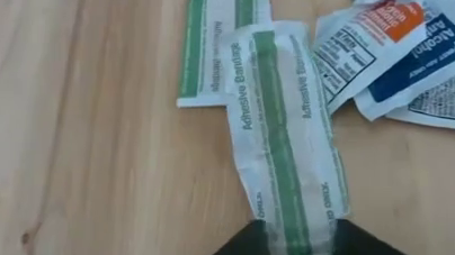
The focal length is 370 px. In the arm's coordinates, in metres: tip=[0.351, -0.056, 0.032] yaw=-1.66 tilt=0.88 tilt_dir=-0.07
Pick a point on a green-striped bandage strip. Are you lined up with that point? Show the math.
Green-striped bandage strip: at (286, 155)
Going straight down, the gripper lands at: (301, 239)
Gap right in the picture ≈ -0.005 m
Gap up in the picture ≈ 0.018 m
Picture right, in the arm's axes = (cos(yaw), sin(yaw)) = (cos(-1.66), sin(-1.66)) = (-0.089, -0.996)
Picture up, in the arm's axes = (-sin(yaw), cos(yaw)) = (0.996, -0.089)
Move = gap right × picture right + gap up × picture up = -0.005 × (-0.089, -0.996) + 0.018 × (0.996, -0.089) = (0.018, 0.003) m
Goal = tip + move = (0.351, -0.056) + (0.018, 0.003) = (0.369, -0.053) m
Distance to move = √(0.018² + 0.003²) = 0.018 m
Lined up (within 0.02 m)? 0.018 < 0.02, so yes
